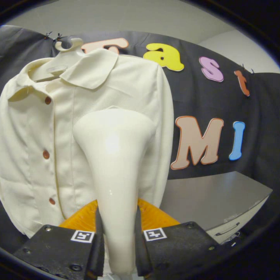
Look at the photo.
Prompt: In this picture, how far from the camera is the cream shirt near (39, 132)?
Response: 15.8cm

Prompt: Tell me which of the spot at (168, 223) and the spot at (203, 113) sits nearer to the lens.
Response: the spot at (168, 223)

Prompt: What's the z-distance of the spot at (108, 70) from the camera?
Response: 17.6cm

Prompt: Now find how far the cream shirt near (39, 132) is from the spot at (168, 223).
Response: 22.7cm

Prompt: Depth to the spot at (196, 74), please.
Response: 59.0cm

